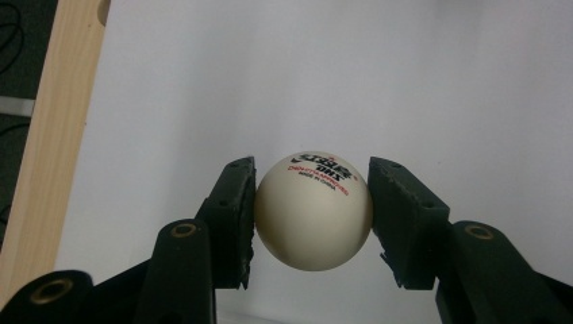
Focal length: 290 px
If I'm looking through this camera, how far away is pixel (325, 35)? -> 0.291 metres
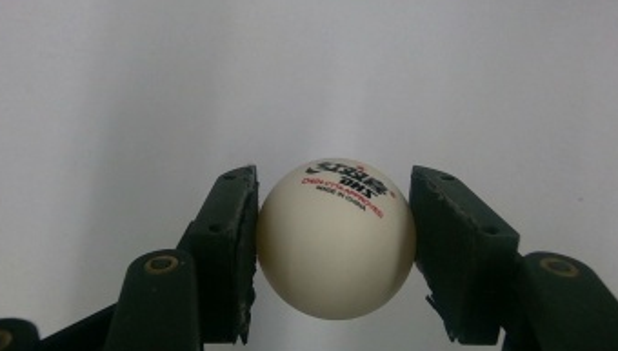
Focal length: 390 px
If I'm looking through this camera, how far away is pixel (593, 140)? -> 0.188 metres
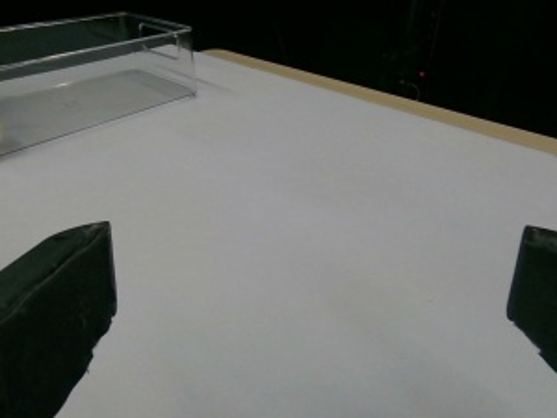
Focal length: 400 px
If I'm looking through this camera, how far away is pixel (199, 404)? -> 0.177 metres
